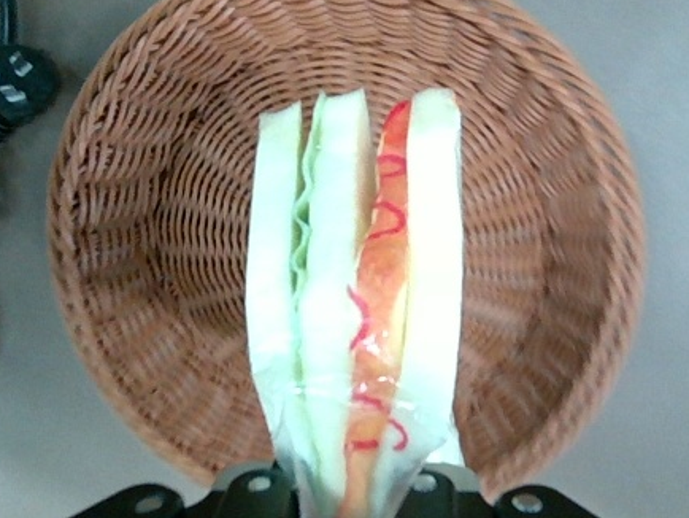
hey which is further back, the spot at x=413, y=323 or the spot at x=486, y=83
The spot at x=486, y=83.
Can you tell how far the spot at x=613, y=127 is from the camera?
Roughly 259 mm.
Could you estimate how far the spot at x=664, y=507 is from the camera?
Roughly 366 mm.
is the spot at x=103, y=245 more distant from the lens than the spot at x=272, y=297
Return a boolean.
True
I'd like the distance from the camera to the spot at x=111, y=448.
Roughly 418 mm.
